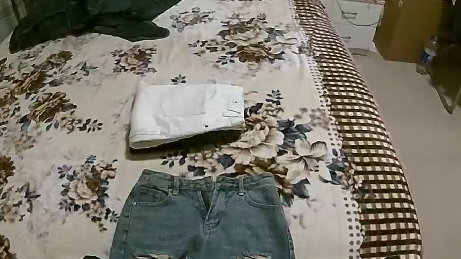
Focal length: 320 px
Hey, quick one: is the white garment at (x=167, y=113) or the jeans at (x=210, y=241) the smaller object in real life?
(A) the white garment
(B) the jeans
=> (A)
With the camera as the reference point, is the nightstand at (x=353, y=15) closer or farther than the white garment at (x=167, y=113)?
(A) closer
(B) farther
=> (B)
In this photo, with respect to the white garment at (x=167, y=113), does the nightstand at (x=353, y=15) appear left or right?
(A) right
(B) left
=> (A)
